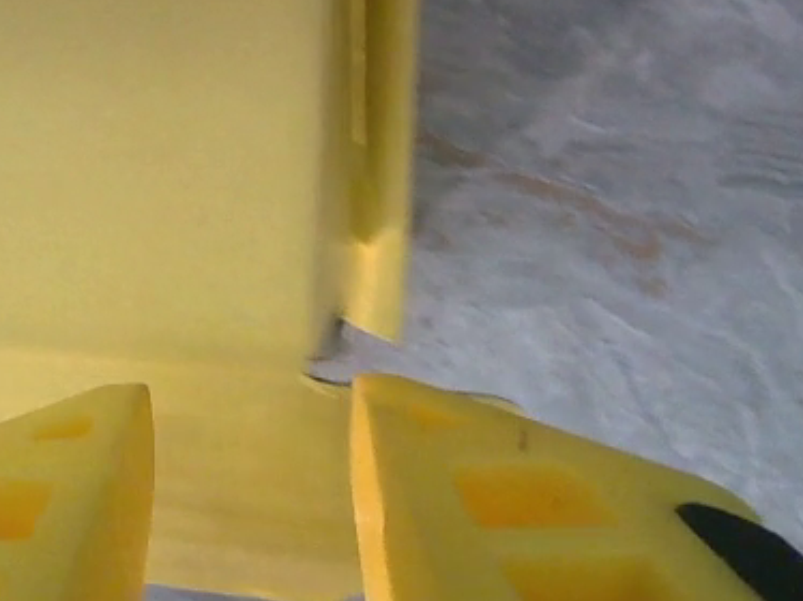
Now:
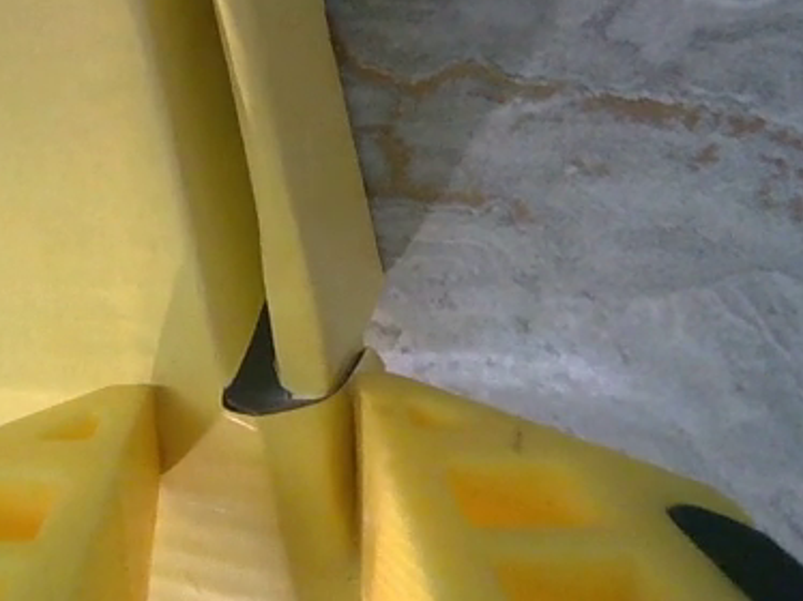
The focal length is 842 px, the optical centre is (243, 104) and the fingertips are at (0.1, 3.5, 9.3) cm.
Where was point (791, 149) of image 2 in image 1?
[610, 223]
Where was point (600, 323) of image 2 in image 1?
[478, 324]
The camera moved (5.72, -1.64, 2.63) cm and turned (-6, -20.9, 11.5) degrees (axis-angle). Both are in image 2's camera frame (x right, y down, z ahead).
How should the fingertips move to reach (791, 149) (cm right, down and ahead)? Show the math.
Same point in image 1: (610, 223)
Lens distortion: small
With the camera's turn undone = (610, 223) rotated by (6, 20.9, -11.5) degrees = (1077, 21)
Disparity in x = 1077 - 791 = 286 px
Pixels from centre = 1077 - 243 = 834 px
Depth = (focal length × move right - pixels from centre × move ahead) / disparity = (842 × 5.72 - 834 × 2.63) / 286 = (4816.24 - 2193.42) / 286 = 2622.82 / 286 = 9.2 cm
Right of the camera = (x - centre x) × depth / focal length = (791 - 243) × 9.2 / 842 = 6.0 cm
Down from the camera = (y - centre y) × depth / focal length = (149 - 104) × 9.2 / 842 = 0.5 cm
From the fingertips = (right, down, depth) - fingertips = (6.0, 0.5, 9.2) - (0.1, 3.5, 9.3) = (5.9, -3.0, -0.1) cm
Between the fingers? no
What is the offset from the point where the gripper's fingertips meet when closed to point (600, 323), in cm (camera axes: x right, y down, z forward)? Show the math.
Same point in image 1: (478, 324)
Lens distortion: small
With the camera's turn undone = (478, 324) rotated by (6, 20.9, -11.5) degrees = (895, 172)
Disparity in x = 895 - 600 = 295 px
Pixels from centre = 895 - 243 = 652 px
Depth = (focal length × move right - pixels from centre × move ahead) / disparity = (842 × 5.72 - 652 × 2.63) / 295 = (4816.24 - 1714.76) / 295 = 3101.48 / 295 = 10.5 cm
Right of the camera = (x - centre x) × depth / focal length = (600 - 243) × 10.5 / 842 = 4.5 cm
Down from the camera = (y - centre y) × depth / focal length = (323 - 104) × 10.5 / 842 = 2.7 cm
From the fingertips = (right, down, depth) - fingertips = (4.5, 2.7, 10.5) - (0.1, 3.5, 9.3) = (4.4, -0.8, 1.2) cm
Between the fingers? maybe
